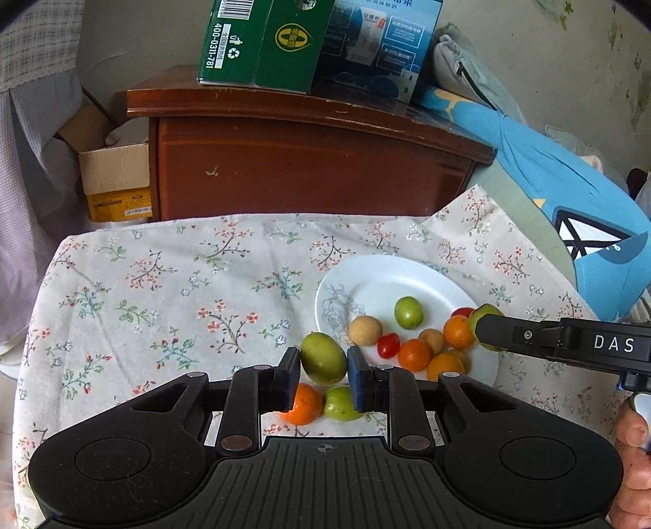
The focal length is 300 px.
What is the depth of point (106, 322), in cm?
21.7
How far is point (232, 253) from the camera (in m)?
0.32
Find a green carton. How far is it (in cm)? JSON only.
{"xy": [258, 43], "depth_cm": 21.3}
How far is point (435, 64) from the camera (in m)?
0.45
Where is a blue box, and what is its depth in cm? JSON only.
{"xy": [376, 43], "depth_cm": 41.8}
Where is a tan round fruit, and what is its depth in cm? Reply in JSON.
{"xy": [365, 329], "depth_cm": 25.3}
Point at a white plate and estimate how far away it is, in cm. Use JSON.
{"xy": [367, 283], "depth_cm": 32.8}
